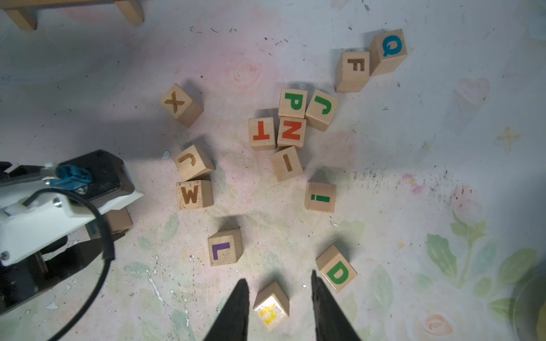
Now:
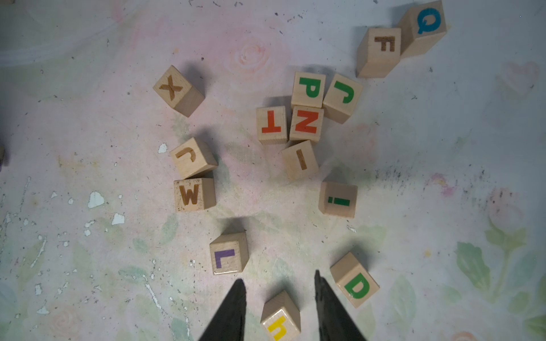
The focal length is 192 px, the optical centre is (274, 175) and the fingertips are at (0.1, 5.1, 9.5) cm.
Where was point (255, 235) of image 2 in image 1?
[248, 231]
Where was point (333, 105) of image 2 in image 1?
[314, 116]
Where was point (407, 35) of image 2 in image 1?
[375, 57]
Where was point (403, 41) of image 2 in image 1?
[372, 62]
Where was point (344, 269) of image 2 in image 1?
[327, 259]
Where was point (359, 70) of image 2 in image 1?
[336, 86]
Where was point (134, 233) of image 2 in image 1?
[139, 232]
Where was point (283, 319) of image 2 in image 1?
[273, 305]
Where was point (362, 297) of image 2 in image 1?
[342, 282]
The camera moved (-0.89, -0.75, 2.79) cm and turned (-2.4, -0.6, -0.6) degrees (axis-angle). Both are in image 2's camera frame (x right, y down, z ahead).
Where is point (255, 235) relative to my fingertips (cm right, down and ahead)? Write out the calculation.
Same point in image 1: (248, 231)
Lens distortion: small
Without the rotation = (248, 231) rotated by (2.4, 0.6, 0.6) degrees = (250, 222)
Parallax in y = 222 - 235 = -13 px
Pixels from centre = 222 - 175 = 47 px
Depth = (focal length · move down - pixels from centre · move ahead) / parallax = (192 · (-0.75) - 47 · 2.79) / (-13) = (-144 - 131.13) / (-13) = -275.13 / (-13) = 21.2 cm
Right of the camera ≈ -2.2 cm
Down from the camera ≈ 6.2 cm
From the fingertips = (right, down, depth) - fingertips = (-2.2, 6.2, 21.2) - (0.1, 5.1, 9.5) = (-2.3, 1.1, 11.7) cm
Between the fingers? no
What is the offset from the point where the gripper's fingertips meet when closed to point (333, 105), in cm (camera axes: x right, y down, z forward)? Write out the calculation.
Same point in image 1: (314, 116)
Lens distortion: small
Without the rotation = (314, 116) rotated by (2.4, 0.6, 0.6) degrees = (317, 107)
Parallax in x = 317 - 333 = -16 px
Pixels from centre = 317 - 274 = 43 px
Depth = (focal length · move right - pixels from centre · move ahead) / parallax = (192 · (-0.89) - 43 · 2.79) / (-16) = (-170.88 - 119.97) / (-16) = -290.85 / (-16) = 18.2 cm
Right of the camera ≈ 5.6 cm
Down from the camera ≈ -6.2 cm
From the fingertips = (right, down, depth) - fingertips = (5.6, -6.2, 18.2) - (0.1, 5.1, 9.5) = (5.5, -11.3, 8.7) cm
Between the fingers? no
